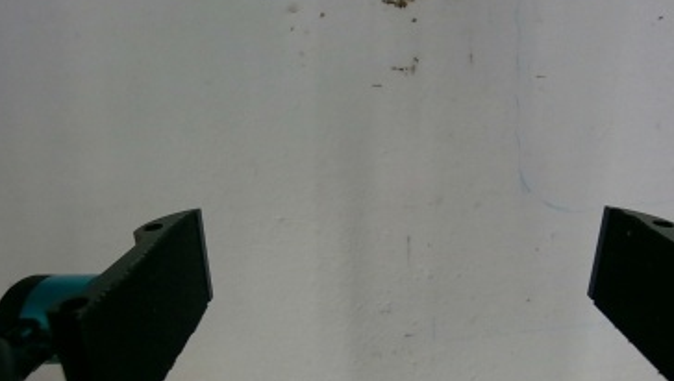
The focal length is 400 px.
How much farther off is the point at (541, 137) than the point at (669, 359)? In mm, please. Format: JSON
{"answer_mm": 141}
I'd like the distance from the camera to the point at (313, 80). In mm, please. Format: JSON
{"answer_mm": 210}
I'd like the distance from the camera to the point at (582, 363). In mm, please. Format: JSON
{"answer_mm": 237}
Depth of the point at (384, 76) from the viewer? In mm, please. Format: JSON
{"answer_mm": 210}
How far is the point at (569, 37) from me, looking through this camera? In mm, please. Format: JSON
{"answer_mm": 208}
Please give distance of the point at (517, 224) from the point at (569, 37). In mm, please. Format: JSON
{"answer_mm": 104}
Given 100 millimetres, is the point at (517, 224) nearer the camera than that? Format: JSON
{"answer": false}
